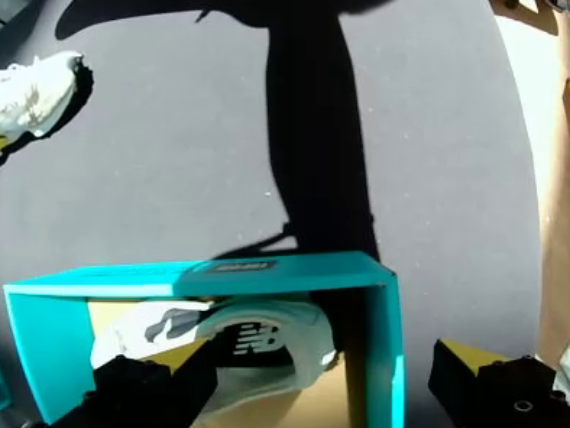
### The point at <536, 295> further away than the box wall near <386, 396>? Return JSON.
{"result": true}

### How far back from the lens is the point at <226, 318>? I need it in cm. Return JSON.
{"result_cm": 22.9}

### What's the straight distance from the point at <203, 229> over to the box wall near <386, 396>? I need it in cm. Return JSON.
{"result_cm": 24.6}

